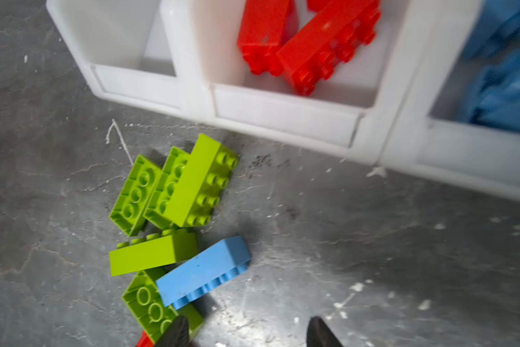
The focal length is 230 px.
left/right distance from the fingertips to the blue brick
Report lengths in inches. 1.2in left.
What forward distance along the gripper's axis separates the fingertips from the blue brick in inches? 2.3in.
